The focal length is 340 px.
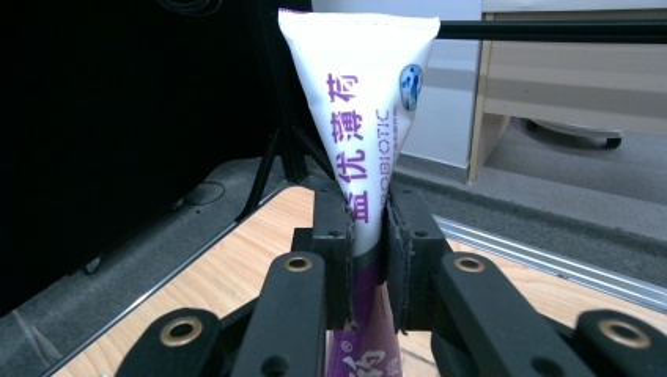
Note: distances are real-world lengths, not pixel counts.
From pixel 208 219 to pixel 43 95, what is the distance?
76.4 centimetres

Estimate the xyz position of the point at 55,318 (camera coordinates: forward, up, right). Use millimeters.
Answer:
(1233, -469, -1006)

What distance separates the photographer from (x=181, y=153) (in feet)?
5.007

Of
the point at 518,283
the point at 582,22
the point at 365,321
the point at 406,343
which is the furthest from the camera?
the point at 582,22

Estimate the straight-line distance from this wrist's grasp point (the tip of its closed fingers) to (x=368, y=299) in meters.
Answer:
0.028

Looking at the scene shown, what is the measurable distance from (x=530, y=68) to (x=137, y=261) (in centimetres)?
165.5

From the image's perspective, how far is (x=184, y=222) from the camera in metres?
1.590

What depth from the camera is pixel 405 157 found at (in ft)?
5.229

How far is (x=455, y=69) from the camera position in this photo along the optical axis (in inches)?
48.94

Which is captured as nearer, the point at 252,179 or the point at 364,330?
the point at 364,330

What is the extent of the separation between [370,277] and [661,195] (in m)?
1.659

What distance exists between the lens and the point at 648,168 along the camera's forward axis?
54.05 inches

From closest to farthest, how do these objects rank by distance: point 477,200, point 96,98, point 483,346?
point 483,346
point 96,98
point 477,200

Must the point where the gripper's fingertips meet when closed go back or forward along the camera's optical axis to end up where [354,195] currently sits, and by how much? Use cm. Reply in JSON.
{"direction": "back", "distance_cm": 2.3}

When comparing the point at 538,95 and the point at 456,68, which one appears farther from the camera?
the point at 456,68

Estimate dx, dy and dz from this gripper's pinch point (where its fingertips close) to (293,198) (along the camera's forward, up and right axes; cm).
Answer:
(44.4, -0.7, -7.2)

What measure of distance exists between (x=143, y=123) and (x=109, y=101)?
0.152m

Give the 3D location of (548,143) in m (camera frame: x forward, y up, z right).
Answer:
(1.610, 0.217, 1.027)

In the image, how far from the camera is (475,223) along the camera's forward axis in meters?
1.274

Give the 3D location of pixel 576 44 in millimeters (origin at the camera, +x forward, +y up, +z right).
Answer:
(1016, 435, 734)

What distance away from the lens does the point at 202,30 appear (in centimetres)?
138.2

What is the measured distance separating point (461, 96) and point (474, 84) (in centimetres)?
6.7

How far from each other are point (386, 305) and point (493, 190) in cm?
144.7

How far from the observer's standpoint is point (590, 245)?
111.8 cm

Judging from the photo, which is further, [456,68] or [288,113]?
[288,113]

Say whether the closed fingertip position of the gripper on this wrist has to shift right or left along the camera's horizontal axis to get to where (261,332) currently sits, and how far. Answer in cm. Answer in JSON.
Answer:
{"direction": "left", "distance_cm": 2.0}

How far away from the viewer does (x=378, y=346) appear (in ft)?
0.339
